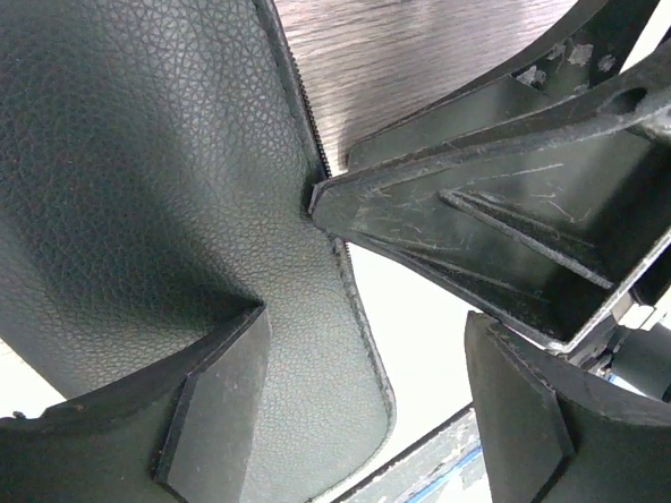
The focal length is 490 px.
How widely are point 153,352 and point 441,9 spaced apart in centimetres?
15.4

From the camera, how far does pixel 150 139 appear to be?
131mm

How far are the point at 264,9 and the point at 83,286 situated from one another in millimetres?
90

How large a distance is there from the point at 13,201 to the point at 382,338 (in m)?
0.168

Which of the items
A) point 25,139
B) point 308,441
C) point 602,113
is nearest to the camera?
point 602,113

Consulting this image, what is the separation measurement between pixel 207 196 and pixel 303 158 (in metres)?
0.032

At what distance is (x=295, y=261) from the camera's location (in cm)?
17.4

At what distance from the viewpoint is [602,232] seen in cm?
12.4

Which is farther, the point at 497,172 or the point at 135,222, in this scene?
the point at 135,222

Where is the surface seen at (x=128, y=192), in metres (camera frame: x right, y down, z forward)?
(-0.055, -0.016, 0.135)

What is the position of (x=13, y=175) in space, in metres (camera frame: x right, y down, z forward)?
(-0.076, -0.018, 0.121)

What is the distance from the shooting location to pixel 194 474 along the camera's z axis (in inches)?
3.54

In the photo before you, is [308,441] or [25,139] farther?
[308,441]

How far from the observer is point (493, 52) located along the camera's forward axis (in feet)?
0.646

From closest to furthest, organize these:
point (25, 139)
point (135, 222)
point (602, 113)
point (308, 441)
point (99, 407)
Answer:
1. point (99, 407)
2. point (602, 113)
3. point (25, 139)
4. point (135, 222)
5. point (308, 441)

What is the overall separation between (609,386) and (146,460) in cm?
7.5

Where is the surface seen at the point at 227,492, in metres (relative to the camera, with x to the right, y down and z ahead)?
(-0.024, 0.053, 0.109)

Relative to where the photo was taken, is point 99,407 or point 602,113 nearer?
point 99,407

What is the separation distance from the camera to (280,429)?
20.8cm

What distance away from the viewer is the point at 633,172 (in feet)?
0.368

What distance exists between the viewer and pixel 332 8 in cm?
15.1

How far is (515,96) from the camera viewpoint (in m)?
0.153

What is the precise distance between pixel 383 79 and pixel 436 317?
0.454 ft
